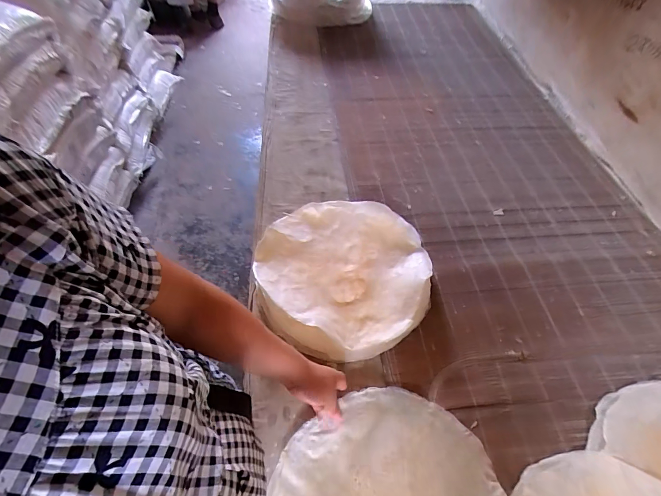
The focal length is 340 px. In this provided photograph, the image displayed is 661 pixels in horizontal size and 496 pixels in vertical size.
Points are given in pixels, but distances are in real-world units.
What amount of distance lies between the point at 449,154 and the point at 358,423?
2.826ft

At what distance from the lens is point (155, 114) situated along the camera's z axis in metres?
2.26

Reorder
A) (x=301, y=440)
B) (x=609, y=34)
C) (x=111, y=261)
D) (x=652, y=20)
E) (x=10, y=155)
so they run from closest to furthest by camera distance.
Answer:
1. (x=10, y=155)
2. (x=111, y=261)
3. (x=301, y=440)
4. (x=652, y=20)
5. (x=609, y=34)

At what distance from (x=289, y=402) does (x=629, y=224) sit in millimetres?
1016

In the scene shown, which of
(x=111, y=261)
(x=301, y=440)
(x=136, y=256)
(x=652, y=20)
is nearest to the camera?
(x=111, y=261)

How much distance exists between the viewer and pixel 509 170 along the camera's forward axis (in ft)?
3.51

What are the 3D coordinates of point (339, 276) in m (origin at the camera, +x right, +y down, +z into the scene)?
(0.020, 0.060, 0.725)

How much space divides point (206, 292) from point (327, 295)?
11.71 inches

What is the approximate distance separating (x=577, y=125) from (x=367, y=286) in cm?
112.3

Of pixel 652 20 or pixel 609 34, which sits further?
pixel 609 34

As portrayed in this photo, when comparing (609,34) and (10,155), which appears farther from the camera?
(609,34)

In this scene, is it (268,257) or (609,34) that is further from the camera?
(609,34)

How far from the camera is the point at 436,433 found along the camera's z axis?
55.3 centimetres

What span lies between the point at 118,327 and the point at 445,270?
2.229 ft

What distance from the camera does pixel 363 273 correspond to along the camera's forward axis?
0.73 metres

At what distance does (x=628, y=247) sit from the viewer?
0.87 metres

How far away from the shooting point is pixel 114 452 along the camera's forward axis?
0.20 meters

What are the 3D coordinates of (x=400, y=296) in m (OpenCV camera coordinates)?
(0.138, 0.096, 0.673)

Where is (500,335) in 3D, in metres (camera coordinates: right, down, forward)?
(0.337, 0.174, 0.681)

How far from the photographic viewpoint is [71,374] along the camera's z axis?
0.662ft

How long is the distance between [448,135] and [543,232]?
0.46m

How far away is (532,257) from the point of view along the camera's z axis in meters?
0.83

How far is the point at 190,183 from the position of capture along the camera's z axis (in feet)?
7.04
